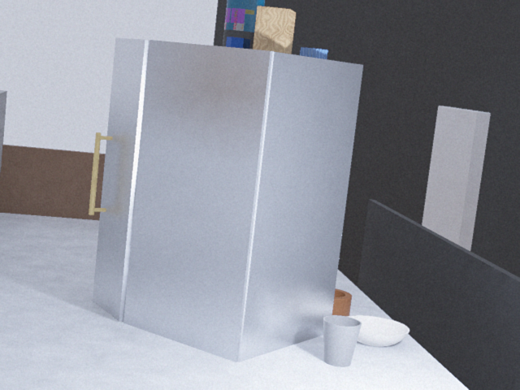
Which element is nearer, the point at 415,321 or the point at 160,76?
the point at 160,76

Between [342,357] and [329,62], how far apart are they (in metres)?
0.55

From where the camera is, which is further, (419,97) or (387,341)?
(419,97)

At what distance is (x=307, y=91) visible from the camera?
1654mm

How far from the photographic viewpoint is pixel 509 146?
16.851 feet

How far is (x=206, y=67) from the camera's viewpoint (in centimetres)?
163.0

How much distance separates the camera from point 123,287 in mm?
1774

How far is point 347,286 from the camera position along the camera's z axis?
232.6 cm

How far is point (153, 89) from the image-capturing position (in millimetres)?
1709

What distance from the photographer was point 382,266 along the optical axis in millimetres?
2822

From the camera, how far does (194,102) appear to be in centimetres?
165.0

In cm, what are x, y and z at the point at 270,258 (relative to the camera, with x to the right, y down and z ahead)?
(2.0, 11.7, 165.0)

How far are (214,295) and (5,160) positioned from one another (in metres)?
1.37

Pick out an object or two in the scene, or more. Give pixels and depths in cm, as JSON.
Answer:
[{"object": "block", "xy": [274, 29], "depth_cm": 161.3}, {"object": "bowl", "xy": [380, 328], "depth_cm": 189.6}]

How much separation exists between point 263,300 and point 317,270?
0.18 metres

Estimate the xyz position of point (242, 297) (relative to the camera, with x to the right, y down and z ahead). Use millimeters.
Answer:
(-31, 184, 1605)

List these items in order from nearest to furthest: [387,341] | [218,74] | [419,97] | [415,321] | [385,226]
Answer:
1. [218,74]
2. [387,341]
3. [415,321]
4. [385,226]
5. [419,97]

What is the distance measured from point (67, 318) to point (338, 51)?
15.349 feet
